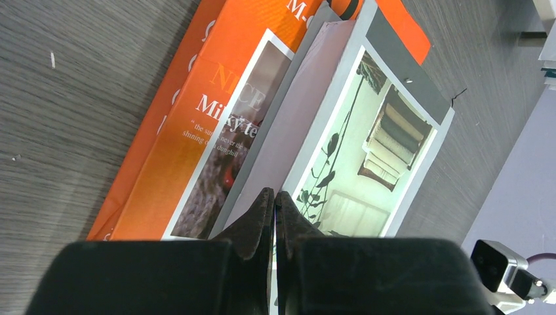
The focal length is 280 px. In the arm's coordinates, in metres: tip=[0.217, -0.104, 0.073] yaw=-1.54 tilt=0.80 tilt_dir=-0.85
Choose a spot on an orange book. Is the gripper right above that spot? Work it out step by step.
Orange book: pixel (188, 151)
Where the gripper would land: (236, 169)
Offset right in the image ≈ -0.029 m
Offset up in the image ≈ 0.020 m
Image right, in the arm's axes = (cos(yaw), sin(yaw)) = (cos(-1.54), sin(-1.54)) = (0.031, -1.000)
Image up, in the arm's axes = (-sin(yaw), cos(yaw)) = (1.000, 0.031)
Move = offset right * image right + offset up * image up = -0.029 * (0.031, -1.000) + 0.020 * (1.000, 0.031) = (0.019, 0.030) m
Goal = tip + move = (0.217, -0.104) + (0.019, 0.030) = (0.236, -0.074) m
Length of the move = sqrt(0.019^2 + 0.030^2) = 0.036 m
Lined up (within 0.02 m)? 0.036 >= 0.02, so no
